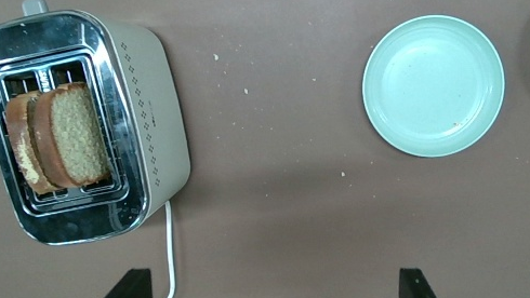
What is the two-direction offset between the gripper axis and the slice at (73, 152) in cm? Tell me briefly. Shift it 22 cm to the left and 1 cm up.
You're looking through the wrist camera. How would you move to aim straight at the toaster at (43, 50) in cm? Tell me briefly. Shift it 26 cm to the left and 11 cm up.
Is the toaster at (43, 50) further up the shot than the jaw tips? Yes.
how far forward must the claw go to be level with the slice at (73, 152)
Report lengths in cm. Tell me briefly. Something like 26 cm.
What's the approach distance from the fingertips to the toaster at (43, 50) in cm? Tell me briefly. Around 28 cm forward.
